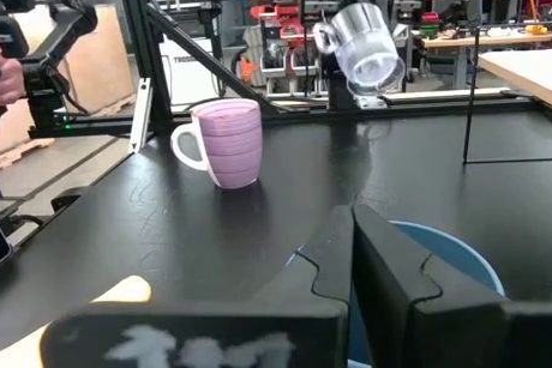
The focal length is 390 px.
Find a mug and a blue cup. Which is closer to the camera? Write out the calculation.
Mug: pixel (355, 37), depth: about 44.2 cm
Blue cup: pixel (447, 247), depth: about 17.1 cm
Depths: 17.1 < 44.2
Closer to the camera: blue cup
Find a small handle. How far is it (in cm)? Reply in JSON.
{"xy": [187, 130], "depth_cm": 51.4}
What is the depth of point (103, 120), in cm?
79.8
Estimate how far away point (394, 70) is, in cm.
44.6
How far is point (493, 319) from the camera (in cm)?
3.7
